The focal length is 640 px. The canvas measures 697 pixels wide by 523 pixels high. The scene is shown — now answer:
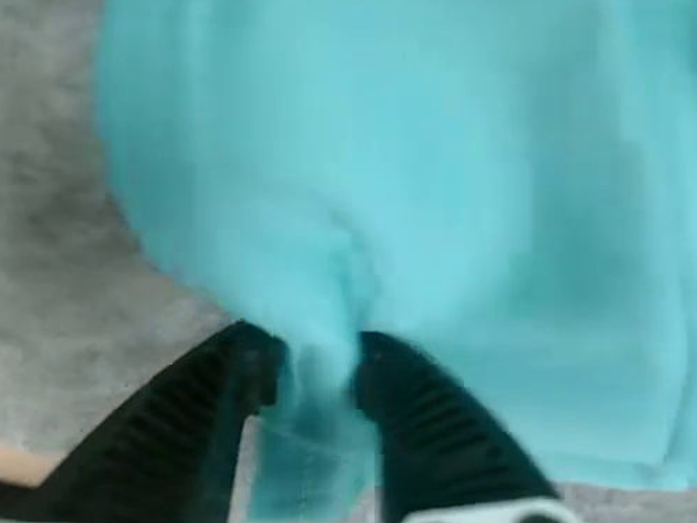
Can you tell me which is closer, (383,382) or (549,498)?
(549,498)

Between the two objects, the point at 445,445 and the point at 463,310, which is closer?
the point at 445,445

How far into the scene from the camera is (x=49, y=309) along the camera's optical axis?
0.10m

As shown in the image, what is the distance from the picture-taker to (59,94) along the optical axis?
8.6cm

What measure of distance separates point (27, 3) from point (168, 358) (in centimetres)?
6.0

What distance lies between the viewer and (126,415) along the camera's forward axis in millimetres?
97

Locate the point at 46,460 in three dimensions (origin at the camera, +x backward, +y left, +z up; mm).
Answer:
(-127, 61, -40)

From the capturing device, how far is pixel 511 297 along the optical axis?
0.379ft

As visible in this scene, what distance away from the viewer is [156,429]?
0.10 meters

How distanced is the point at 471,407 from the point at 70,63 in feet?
0.25

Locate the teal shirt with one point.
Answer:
(443, 128)

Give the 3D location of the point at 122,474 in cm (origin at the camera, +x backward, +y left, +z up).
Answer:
(-8.8, 3.1, -2.9)

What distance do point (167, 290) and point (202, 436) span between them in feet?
0.08

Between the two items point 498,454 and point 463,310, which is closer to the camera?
point 498,454

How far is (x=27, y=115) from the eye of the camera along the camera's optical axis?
0.286 feet

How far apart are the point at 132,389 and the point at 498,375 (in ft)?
0.22

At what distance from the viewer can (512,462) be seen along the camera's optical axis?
0.300ft

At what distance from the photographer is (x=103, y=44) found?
8.4 centimetres
